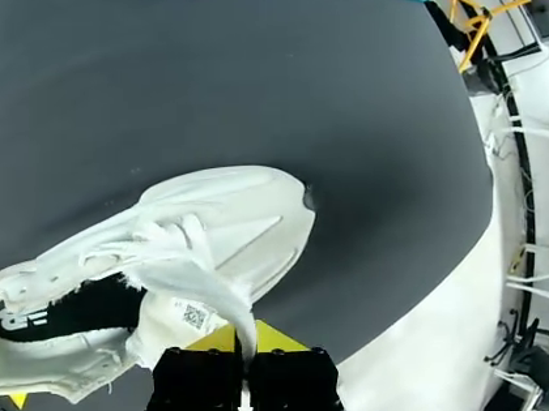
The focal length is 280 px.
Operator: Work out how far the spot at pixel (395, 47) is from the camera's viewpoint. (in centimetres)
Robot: The depth is 28.8 cm.
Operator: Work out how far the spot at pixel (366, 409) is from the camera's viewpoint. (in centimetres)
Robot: The depth is 123.8 cm.
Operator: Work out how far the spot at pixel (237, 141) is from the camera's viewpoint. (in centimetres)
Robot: The depth is 22.0 cm.
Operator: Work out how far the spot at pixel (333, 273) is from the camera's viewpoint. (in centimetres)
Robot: The depth is 25.5 cm.
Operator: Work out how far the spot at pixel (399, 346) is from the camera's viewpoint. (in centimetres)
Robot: The depth is 128.2 cm.
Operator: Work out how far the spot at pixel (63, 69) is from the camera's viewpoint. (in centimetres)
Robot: The depth is 16.5 cm.
